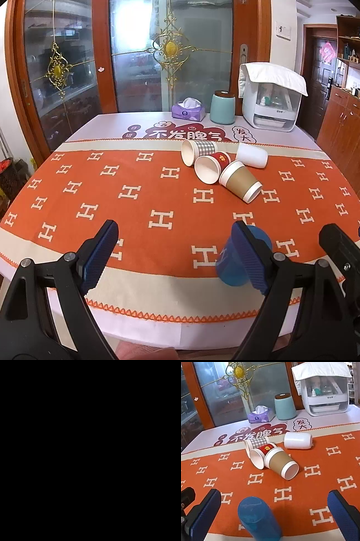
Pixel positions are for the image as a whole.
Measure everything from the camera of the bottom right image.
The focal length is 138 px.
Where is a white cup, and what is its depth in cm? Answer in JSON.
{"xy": [297, 440], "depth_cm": 47.4}
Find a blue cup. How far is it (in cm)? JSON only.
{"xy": [259, 521], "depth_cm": 19.9}
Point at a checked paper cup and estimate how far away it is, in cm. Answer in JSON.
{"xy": [256, 442], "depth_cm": 49.5}
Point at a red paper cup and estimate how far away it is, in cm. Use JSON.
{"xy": [262, 452], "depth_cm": 43.1}
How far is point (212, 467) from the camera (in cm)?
52.8
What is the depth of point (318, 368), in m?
0.562
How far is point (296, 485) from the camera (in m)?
0.372
